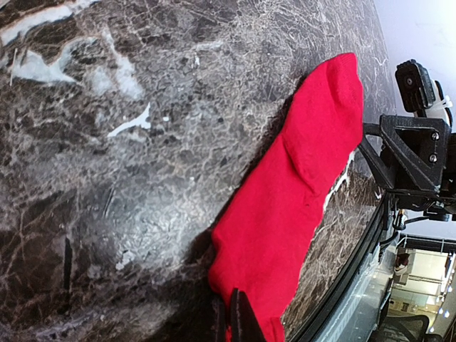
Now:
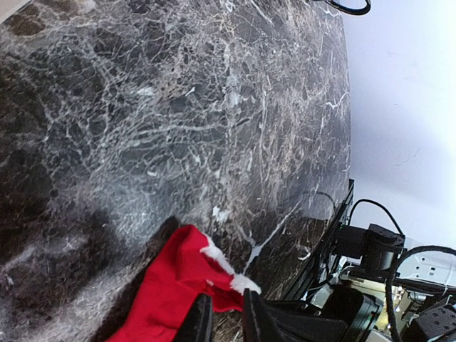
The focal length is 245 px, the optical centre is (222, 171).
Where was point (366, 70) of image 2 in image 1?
[399, 42]
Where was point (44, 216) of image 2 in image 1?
[232, 24]
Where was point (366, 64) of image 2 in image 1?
[398, 36]
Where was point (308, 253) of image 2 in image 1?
[380, 193]
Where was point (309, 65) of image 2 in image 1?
[358, 21]
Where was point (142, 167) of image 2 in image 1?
[286, 29]
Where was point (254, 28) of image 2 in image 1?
out of view
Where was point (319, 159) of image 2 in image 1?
[378, 102]
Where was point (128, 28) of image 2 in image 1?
out of view
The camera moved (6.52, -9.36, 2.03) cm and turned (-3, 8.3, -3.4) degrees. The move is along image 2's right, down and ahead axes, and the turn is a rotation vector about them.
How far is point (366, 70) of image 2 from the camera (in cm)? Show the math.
Match in image 1: (399, 42)
Lens distortion: too large to triangulate
Depth ≈ 47.7 cm
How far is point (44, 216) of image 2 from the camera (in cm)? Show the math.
Match in image 1: (232, 24)
Lens distortion: too large to triangulate
Depth ≈ 7.8 cm
